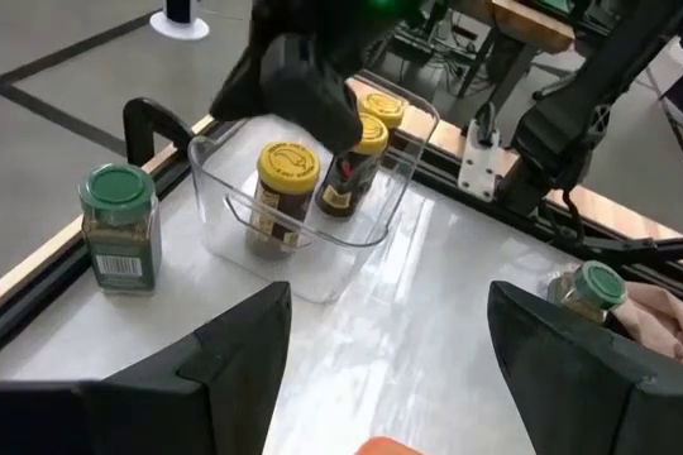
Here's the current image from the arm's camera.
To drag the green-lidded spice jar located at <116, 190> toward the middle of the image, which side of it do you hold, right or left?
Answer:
Right
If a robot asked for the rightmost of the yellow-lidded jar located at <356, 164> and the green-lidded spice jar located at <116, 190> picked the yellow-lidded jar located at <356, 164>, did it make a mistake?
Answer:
No
